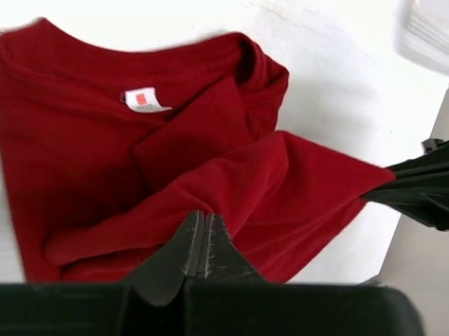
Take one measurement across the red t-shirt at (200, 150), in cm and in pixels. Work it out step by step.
Actual span ~ 20.0 cm
Opposite edges: (0, 149), (333, 151)
Span in pixels = sqrt((333 - 0)**2 + (151 - 149)**2) = 333 px
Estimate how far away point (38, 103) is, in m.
0.21
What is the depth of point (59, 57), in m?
0.21
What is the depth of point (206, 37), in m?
0.28
